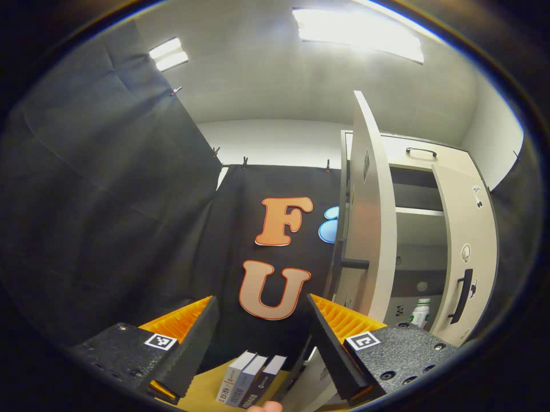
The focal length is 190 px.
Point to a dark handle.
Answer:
[463,294]

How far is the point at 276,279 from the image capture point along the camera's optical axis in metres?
0.744

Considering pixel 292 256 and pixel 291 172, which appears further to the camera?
pixel 291 172

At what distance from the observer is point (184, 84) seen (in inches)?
60.82

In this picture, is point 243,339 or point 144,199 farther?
point 243,339

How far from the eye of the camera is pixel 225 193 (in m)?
1.018

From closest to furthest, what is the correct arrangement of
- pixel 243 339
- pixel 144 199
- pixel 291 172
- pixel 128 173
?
pixel 128 173 < pixel 144 199 < pixel 243 339 < pixel 291 172

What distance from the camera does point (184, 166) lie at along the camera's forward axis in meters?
0.723

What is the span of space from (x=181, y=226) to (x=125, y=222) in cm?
28.8

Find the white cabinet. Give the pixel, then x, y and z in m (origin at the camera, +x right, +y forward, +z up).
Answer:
(416, 163), at (0.422, 0.407, 0.144)

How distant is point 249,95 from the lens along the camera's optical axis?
5.823 ft

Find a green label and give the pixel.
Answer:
(420,314)

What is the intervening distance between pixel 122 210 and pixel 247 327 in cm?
74.8

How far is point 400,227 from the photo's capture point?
0.436m

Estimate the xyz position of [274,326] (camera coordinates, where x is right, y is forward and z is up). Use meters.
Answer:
(0.006, 0.646, -0.604)

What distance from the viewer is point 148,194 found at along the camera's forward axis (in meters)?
0.520

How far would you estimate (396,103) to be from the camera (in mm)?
1386

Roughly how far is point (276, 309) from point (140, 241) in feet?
2.055

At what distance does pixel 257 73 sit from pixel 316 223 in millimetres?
1815

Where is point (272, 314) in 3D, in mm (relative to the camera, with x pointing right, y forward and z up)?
(-1, 672, -538)
